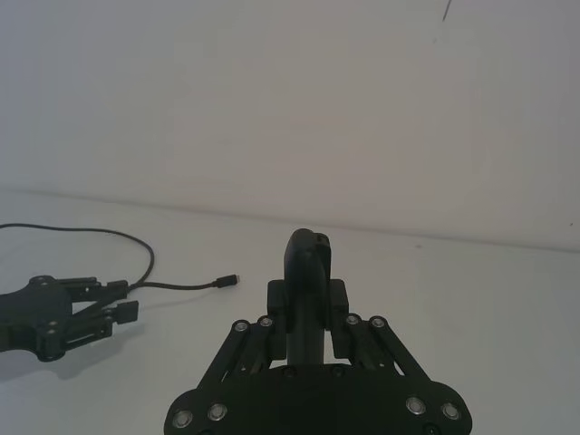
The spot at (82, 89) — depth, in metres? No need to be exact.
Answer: 0.58
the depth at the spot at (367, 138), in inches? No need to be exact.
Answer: 20
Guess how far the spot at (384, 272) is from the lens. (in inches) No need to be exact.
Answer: 17
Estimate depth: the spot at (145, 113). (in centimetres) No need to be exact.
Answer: 58
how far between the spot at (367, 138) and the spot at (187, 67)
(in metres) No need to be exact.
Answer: 0.28
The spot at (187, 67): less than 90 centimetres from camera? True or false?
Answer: true
